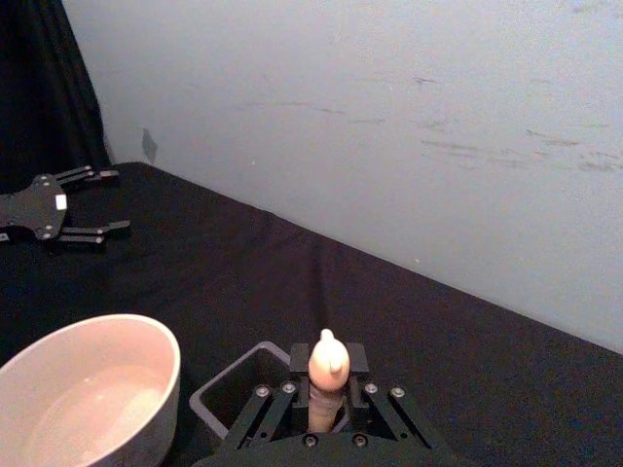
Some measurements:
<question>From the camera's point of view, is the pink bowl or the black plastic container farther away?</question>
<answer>Measured from the camera, the farther of the black plastic container and the pink bowl is the pink bowl.</answer>
